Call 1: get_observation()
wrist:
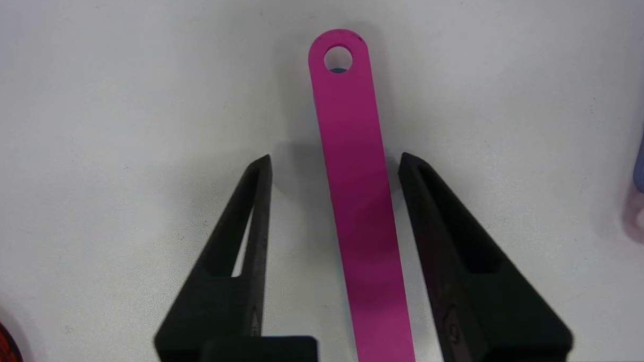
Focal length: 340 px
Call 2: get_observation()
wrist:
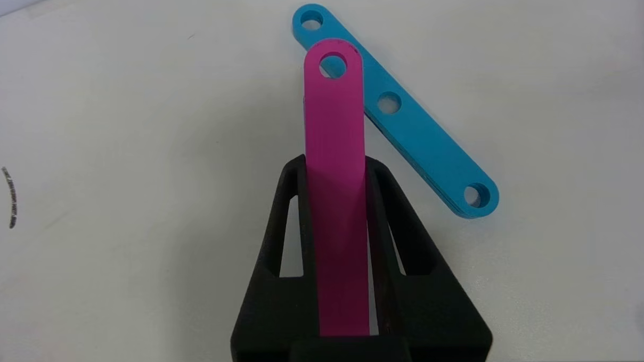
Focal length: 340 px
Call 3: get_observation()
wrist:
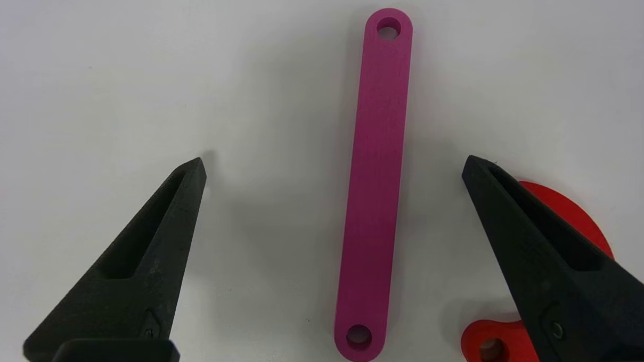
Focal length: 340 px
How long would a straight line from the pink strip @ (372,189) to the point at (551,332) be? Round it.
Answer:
approximately 7 centimeters
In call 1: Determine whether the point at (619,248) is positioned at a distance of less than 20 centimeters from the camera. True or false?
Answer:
true
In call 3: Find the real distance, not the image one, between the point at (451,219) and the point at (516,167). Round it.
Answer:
approximately 3 centimeters
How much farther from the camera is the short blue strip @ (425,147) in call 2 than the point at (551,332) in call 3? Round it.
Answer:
6 centimeters
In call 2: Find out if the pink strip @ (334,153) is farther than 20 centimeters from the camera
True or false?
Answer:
false
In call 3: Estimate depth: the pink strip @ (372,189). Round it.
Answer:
approximately 13 centimeters
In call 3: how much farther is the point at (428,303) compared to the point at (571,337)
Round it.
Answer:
approximately 5 centimeters
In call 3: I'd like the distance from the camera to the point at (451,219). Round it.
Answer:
approximately 13 centimeters
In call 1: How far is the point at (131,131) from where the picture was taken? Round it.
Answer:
approximately 13 centimeters
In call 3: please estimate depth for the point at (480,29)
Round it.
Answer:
approximately 14 centimeters
